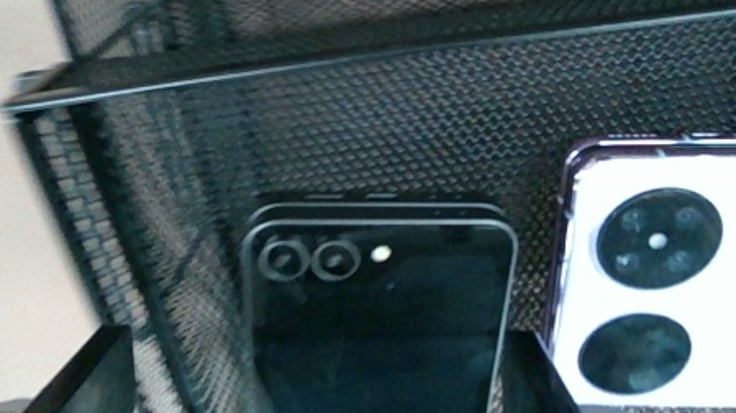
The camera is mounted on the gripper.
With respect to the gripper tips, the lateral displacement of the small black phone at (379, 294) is 0.014 meters right.
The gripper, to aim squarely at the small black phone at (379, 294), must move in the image up.
